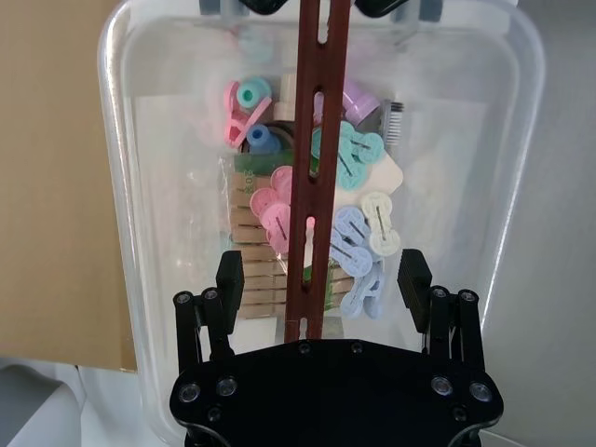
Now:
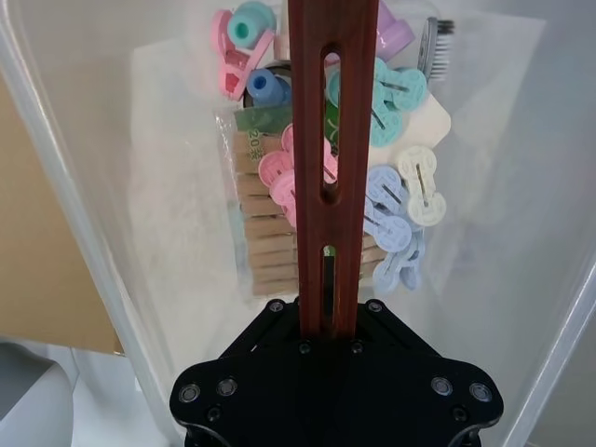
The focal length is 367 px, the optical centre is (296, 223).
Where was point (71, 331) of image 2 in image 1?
[78, 349]
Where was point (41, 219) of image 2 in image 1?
[49, 240]
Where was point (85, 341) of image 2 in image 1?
[91, 358]
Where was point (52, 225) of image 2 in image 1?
[59, 246]
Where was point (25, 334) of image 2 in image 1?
[34, 354]
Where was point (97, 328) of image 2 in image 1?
[103, 345]
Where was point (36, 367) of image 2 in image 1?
[44, 388]
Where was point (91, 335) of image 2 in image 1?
[98, 352]
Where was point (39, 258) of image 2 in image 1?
[47, 278]
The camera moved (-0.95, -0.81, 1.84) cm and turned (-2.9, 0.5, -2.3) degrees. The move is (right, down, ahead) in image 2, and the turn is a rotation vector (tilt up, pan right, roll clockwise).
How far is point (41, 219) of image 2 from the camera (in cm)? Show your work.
Same point in image 1: (49, 240)
Lens distortion: small
Corrected for the turn = (49, 240) rotated by (2.9, -0.5, 2.3) degrees = (44, 211)
Parallax in y = 211 - 219 = -8 px, too small to triangulate
Depth ~ 38.7 cm
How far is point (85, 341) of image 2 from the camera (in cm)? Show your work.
Same point in image 1: (91, 358)
Lens distortion: small
Corrected for the turn = (91, 358) rotated by (2.9, -0.5, 2.3) degrees = (85, 330)
Parallax in y = 330 - 341 = -11 px
Pixels from centre = 330 - 223 = 107 px
Depth = (focal length * move down - pixels from centre * move ahead) / parallax = (367 * (-0.81) - 107 * 1.84) / (-11) = (-297.27 - 196.88) / (-11) = -494.15 / (-11) = 44.9 cm
